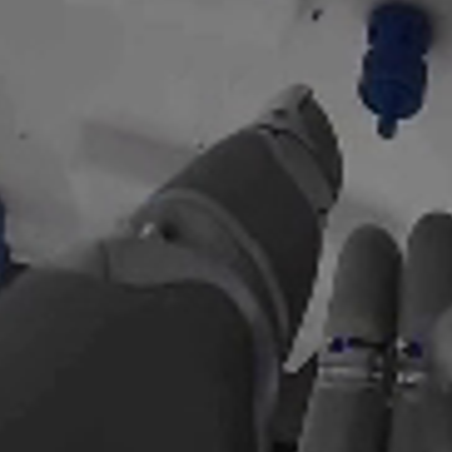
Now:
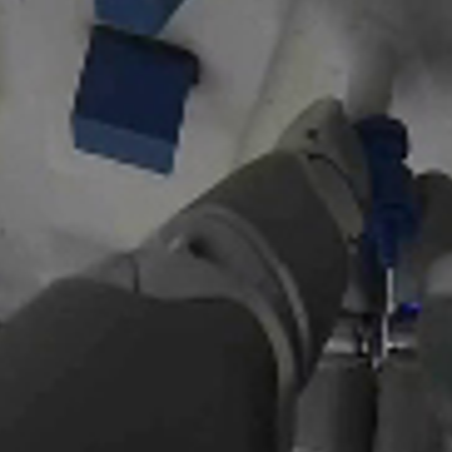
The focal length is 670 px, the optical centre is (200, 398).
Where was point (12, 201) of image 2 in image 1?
[31, 81]
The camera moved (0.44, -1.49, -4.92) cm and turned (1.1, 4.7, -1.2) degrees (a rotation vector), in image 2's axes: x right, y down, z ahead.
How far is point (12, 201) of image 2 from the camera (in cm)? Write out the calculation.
In image 1: (31, 81)
Lens distortion: too large to triangulate
Depth by eye ≈ 22.8 cm
